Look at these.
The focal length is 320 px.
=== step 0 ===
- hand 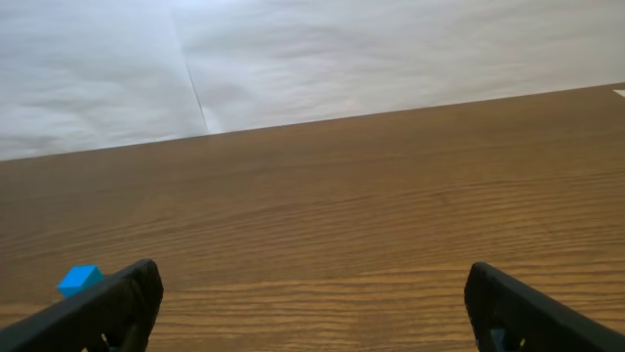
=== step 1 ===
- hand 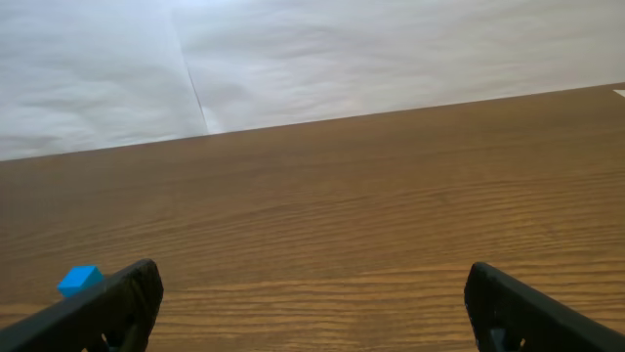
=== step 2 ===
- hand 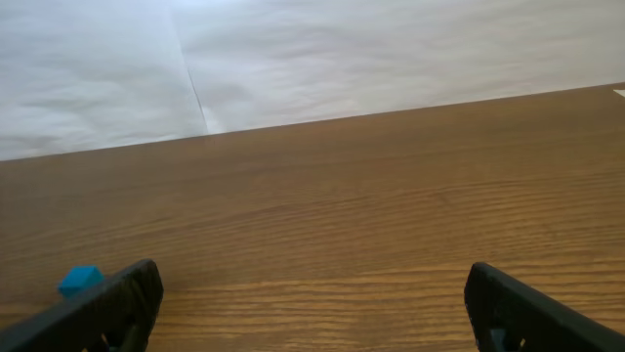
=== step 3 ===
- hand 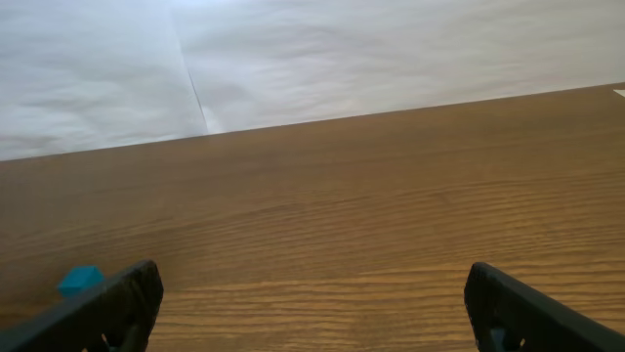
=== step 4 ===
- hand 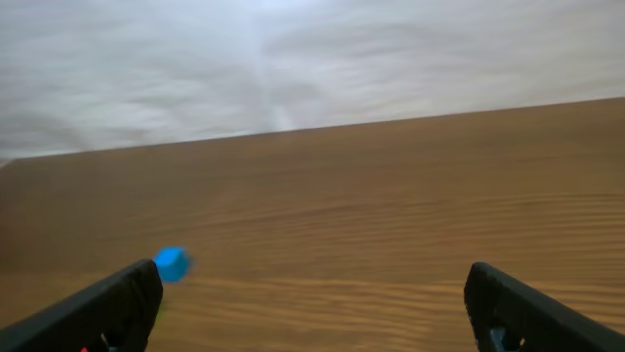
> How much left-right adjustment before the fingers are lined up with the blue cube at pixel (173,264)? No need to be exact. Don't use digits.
Left sixteen centimetres
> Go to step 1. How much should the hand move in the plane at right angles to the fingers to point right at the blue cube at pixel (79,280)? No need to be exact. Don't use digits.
Left twenty-three centimetres, then down sixteen centimetres
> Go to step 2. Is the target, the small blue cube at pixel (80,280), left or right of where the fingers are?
Left
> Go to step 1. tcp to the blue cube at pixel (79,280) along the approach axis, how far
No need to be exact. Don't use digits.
Fifteen centimetres
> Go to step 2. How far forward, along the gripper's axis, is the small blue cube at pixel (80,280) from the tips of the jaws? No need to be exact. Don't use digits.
Fifteen centimetres
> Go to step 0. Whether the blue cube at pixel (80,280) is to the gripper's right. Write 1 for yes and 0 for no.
0
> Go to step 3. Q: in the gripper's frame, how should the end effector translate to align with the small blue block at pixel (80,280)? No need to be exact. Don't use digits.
Left twenty-three centimetres, then down seventeen centimetres
